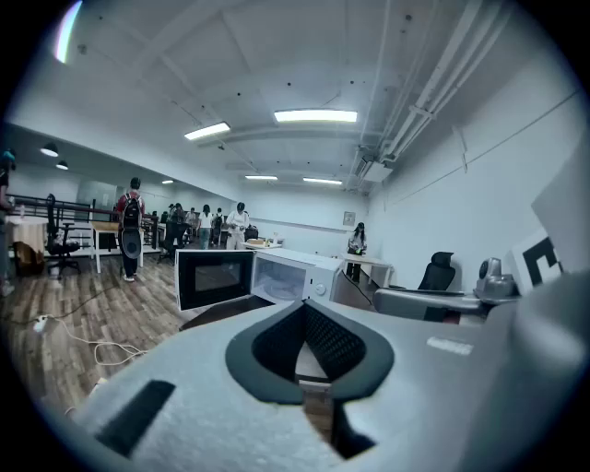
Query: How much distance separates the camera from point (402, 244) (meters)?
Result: 2.472 m
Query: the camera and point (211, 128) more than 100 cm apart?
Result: yes
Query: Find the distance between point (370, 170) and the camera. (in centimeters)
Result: 299.0 cm
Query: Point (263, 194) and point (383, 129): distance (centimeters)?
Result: 475.1 cm
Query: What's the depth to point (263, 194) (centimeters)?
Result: 562.1 cm
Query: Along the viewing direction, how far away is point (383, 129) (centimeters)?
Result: 211.5 cm
